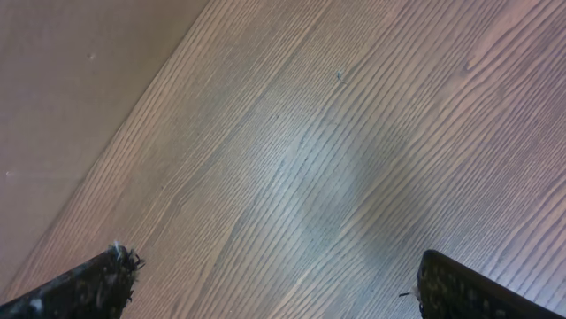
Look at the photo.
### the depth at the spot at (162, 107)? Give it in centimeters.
46.5 cm

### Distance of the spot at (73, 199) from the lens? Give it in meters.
0.485 m

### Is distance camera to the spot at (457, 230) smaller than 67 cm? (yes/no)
Yes

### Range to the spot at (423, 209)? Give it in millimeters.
373 mm

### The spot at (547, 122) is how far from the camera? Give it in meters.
0.352 m

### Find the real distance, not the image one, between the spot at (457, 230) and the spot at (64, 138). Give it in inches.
21.8 in

